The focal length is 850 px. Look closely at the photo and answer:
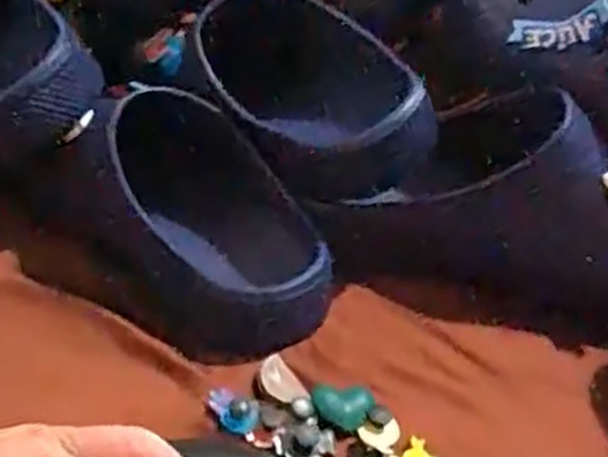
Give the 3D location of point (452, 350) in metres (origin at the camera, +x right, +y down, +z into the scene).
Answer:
(0.083, 0.068, 0.483)

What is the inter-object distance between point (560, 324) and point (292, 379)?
0.164 m

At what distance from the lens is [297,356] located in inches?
17.98

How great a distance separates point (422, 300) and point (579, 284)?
0.088 meters

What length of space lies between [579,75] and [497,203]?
8.8cm

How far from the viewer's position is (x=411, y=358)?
477 mm

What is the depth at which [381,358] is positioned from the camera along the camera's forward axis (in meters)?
0.475

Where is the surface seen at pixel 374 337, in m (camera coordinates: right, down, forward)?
(0.039, 0.061, 0.479)

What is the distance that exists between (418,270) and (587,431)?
124mm

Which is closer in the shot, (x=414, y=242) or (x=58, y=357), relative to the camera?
(x=58, y=357)

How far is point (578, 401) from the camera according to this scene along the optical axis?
1.545 feet

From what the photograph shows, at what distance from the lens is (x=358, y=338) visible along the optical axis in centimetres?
47.7

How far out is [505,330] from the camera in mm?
493

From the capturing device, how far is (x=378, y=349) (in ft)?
1.566

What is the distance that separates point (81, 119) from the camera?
486mm

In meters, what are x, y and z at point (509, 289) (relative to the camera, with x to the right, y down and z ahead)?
(0.118, 0.035, 0.499)

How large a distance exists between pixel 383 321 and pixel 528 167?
119mm

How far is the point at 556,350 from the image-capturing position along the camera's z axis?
0.490 m

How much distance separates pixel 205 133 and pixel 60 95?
86 millimetres
